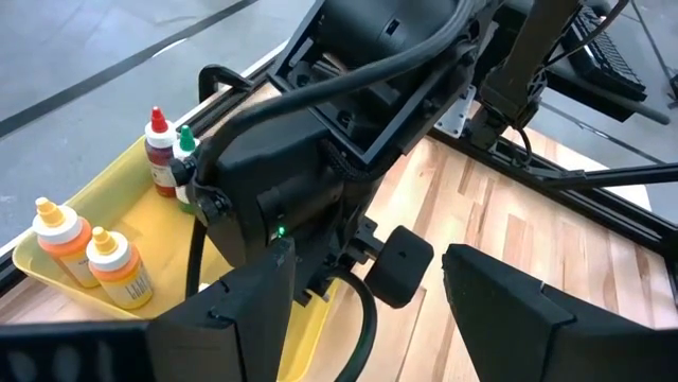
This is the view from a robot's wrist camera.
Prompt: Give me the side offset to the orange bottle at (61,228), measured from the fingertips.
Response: 22.5 cm left

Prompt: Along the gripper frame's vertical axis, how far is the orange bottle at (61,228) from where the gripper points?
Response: 5.8 cm down

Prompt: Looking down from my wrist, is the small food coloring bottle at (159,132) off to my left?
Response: Yes

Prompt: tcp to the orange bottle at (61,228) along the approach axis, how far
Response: About 13.8 cm

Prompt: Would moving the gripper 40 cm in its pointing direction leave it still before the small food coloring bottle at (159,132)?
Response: No

